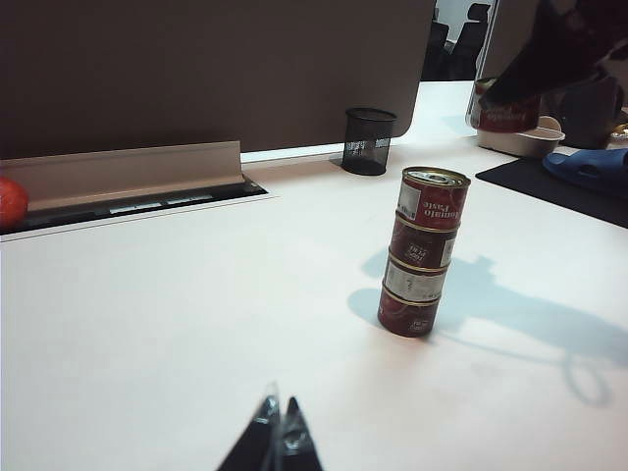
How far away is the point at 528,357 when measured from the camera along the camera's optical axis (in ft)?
1.272

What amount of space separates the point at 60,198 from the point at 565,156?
850 millimetres

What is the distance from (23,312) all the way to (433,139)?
0.899 metres

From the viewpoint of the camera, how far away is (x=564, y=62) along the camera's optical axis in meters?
0.306

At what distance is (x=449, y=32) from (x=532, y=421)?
13.792ft

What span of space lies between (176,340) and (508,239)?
445 millimetres

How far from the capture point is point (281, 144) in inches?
31.10

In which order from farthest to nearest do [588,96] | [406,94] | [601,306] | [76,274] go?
[588,96] > [406,94] > [601,306] > [76,274]

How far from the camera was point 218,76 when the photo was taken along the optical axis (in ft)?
2.200

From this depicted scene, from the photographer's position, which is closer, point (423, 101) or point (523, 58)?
point (523, 58)

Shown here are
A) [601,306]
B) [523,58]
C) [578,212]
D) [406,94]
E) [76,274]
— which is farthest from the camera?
[406,94]

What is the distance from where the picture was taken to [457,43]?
3.322 m

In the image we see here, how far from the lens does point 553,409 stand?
1.106ft

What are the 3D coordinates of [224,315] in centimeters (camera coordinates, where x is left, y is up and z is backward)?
(8.8, -7.1, -40.1)

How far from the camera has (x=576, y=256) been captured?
22.49 inches

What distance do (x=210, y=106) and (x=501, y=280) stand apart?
0.484 meters

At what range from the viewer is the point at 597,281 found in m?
0.520

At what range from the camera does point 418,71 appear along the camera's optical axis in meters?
0.907

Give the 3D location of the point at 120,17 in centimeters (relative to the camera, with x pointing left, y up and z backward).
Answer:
(25.5, 27.7, -56.4)

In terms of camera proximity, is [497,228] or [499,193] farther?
[499,193]

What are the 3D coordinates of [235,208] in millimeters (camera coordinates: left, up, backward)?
(120, 39, -609)

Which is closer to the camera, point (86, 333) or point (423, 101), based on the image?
point (86, 333)
